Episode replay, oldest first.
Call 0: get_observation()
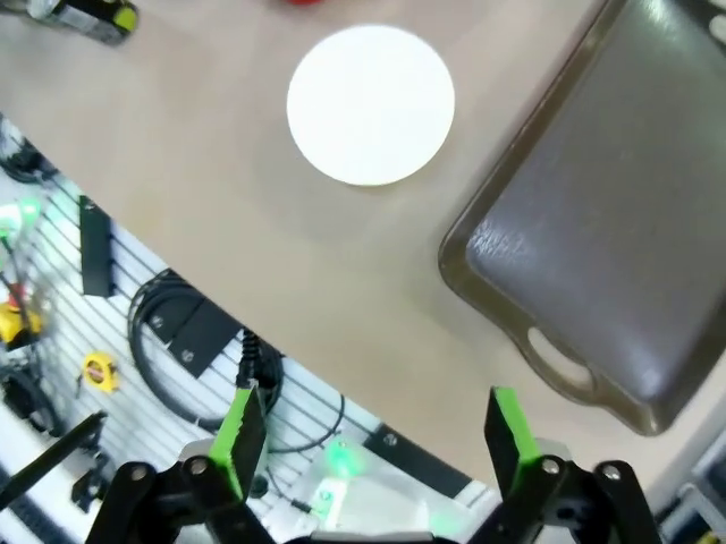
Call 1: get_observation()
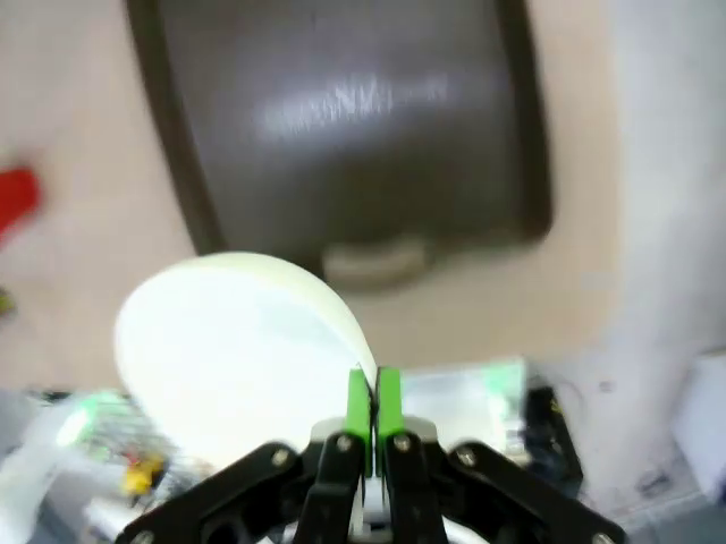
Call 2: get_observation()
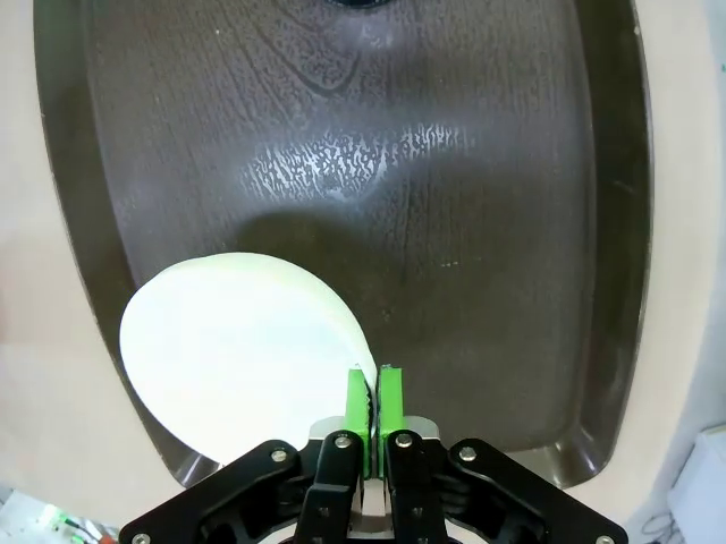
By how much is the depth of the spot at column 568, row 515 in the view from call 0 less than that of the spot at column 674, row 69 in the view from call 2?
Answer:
2.3 in.
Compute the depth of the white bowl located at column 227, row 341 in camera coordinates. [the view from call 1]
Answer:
6.6 in.
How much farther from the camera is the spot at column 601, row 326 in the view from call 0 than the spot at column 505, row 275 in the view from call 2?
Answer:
4.8 in.
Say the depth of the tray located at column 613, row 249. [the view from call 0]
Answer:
11.9 in.
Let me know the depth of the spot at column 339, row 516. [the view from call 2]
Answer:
2.9 in.
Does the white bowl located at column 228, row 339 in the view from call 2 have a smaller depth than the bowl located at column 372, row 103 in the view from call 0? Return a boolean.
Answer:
True
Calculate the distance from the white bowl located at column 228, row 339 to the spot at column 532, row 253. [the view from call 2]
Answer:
5.6 in.
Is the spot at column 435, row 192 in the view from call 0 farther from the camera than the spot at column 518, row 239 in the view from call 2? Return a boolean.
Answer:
True
